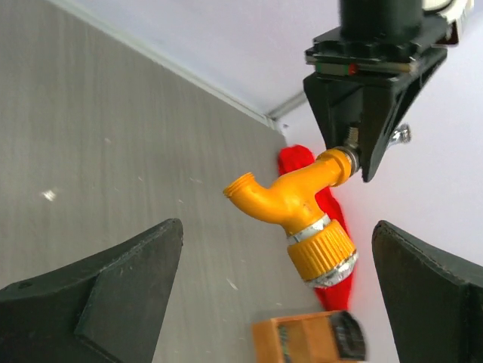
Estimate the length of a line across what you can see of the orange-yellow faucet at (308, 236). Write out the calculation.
Physical size ≈ 7.1 cm
Endpoints: (289, 173), (323, 286)
Size in pixels = sqrt((323 - 289)^2 + (286 - 173)^2) = 118 px
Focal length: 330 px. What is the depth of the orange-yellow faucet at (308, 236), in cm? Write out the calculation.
Distance = focal length * physical size / size in pixels = 330 * 7.1 / 118 = 19.9 cm
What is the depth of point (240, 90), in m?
0.884
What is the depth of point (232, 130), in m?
0.745
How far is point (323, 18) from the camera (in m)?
0.738
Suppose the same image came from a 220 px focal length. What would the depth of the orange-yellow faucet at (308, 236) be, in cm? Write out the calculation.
Distance = focal length * physical size / size in pixels = 220 * 7.1 / 118 = 13.2 cm
